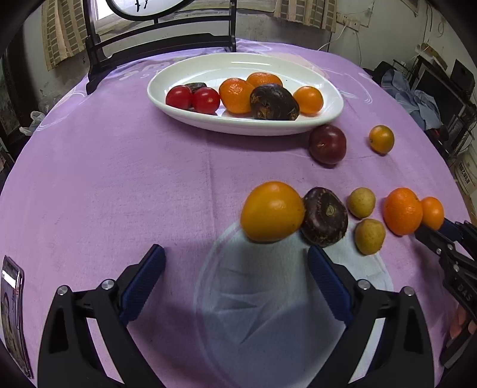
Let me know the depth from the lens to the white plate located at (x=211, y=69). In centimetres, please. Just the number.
25.7
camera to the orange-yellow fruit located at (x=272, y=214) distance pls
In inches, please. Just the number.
3.9
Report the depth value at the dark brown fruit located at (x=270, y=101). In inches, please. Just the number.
5.6
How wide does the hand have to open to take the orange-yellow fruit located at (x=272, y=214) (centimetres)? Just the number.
4.0
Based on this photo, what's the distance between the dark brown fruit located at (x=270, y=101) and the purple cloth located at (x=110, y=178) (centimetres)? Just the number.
16.3
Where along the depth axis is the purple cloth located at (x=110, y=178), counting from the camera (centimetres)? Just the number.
14.3
